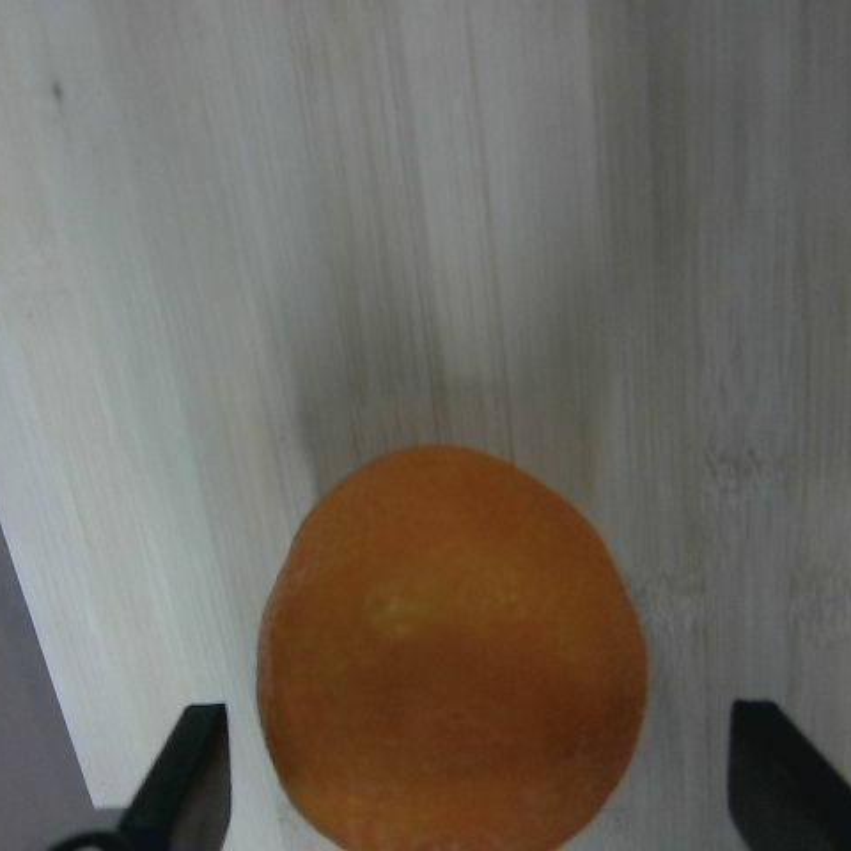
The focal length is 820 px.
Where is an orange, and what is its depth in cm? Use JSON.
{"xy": [452, 646], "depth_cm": 12.7}
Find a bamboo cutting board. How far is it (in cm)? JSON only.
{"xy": [249, 247], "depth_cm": 17.7}
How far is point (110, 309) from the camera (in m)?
0.184
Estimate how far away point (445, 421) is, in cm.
18.5
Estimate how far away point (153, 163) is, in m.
0.173
